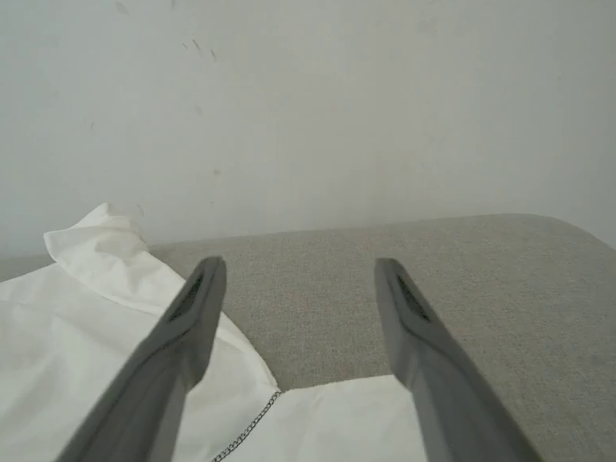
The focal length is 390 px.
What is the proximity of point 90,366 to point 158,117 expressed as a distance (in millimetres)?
339

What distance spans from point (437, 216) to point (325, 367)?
15.26 inches

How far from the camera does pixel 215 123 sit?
1.678 ft

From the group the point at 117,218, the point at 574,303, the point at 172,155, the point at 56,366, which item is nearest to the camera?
the point at 56,366

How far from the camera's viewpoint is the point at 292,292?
341 millimetres

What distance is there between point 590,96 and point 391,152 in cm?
26.5

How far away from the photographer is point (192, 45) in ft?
1.514

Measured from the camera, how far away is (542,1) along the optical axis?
447 millimetres

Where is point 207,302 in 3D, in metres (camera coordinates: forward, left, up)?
(0.093, 0.024, -0.017)

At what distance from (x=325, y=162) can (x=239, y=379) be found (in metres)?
0.353

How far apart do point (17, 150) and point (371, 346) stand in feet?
1.770

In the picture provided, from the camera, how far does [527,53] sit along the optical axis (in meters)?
0.477

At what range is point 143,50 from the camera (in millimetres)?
463

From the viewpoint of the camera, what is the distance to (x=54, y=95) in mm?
486

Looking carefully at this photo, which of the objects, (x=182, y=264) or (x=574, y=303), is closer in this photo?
(x=574, y=303)

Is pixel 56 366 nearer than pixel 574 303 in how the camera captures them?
Yes

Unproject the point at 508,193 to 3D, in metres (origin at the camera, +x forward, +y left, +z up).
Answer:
(0.573, -0.290, 0.055)

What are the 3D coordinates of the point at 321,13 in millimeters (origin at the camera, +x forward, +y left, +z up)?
(448, -15, 252)

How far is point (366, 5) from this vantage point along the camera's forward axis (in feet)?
1.457

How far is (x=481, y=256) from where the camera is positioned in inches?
15.18

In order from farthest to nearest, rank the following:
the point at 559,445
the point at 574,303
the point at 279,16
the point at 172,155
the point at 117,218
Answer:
the point at 172,155, the point at 279,16, the point at 117,218, the point at 574,303, the point at 559,445

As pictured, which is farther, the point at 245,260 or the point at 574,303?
the point at 245,260

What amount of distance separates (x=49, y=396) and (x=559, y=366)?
1.093ft
